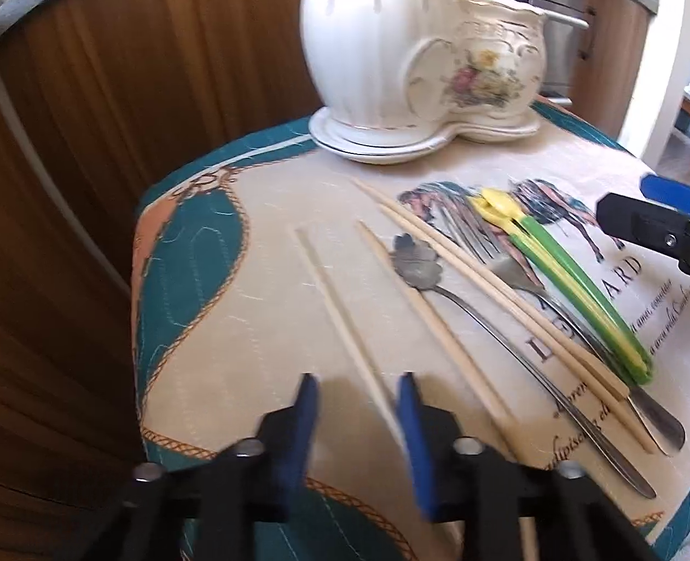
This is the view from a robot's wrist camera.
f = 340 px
Question: What's the distance to the flower-headed spoon @ <417, 267> from the camera position?
[a] 32.5 centimetres
[b] 16.1 centimetres
Answer: [b]

Question: What's the distance to the steel fork @ <512, 273> from the camera position?
[a] 7.3 centimetres
[b] 15.6 centimetres
Answer: [b]

Question: What's the distance to the point at <543, 375> from the camera position?
[a] 3.2 centimetres
[b] 12.1 centimetres
[c] 6.2 centimetres
[d] 23.5 centimetres
Answer: [b]

Question: What's the distance to the point at <479, 269> from the camera position?
[a] 9.9 centimetres
[b] 15.7 centimetres
Answer: [b]

Question: What's the distance to the point at <371, 72> from the camera position?
[a] 15.4 centimetres
[b] 9.0 centimetres
Answer: [a]

